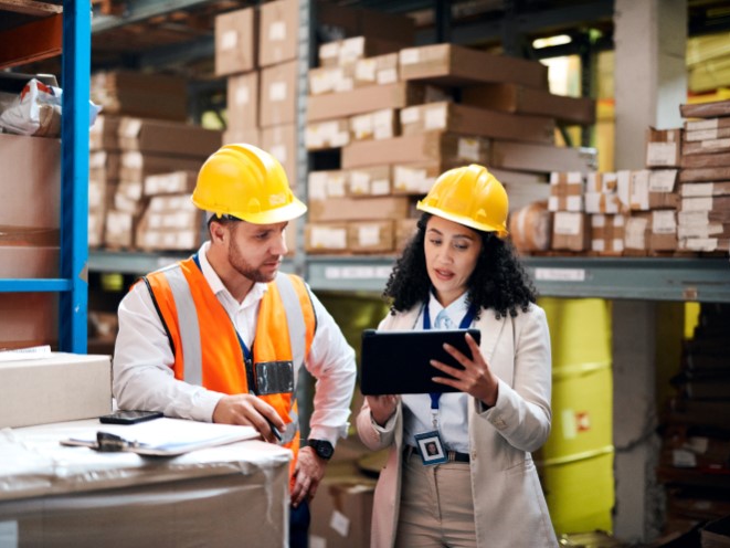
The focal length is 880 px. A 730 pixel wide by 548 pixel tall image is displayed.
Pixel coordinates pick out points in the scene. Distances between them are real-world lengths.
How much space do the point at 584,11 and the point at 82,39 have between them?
14.4ft

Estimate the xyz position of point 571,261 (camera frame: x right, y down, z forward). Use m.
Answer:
(0.97, -0.06, 4.11)

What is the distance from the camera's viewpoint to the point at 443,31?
6.15m

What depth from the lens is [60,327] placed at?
269cm

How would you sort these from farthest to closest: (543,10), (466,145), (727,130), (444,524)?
(543,10) > (466,145) > (727,130) > (444,524)

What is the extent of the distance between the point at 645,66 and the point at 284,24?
2.33 meters

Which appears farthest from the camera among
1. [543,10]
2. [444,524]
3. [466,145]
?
[543,10]

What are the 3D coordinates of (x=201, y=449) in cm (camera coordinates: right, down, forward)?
(-35, 37, 187)

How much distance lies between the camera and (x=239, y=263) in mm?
2716

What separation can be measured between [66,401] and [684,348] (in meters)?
3.69

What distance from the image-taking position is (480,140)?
488 centimetres

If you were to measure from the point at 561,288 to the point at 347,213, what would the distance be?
5.14 ft

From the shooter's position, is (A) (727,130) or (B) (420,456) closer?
(B) (420,456)

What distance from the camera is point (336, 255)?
17.2 ft

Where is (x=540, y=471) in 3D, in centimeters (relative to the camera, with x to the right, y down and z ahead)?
(102, 114, 508)

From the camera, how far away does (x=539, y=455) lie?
203 inches

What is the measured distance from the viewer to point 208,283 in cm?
270

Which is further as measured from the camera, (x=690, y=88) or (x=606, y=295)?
(x=690, y=88)

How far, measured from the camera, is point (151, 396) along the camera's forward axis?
246 cm

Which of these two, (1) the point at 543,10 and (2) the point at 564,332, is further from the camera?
(1) the point at 543,10

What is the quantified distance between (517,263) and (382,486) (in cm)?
82

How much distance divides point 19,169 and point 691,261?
264 cm

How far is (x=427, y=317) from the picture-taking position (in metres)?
2.80
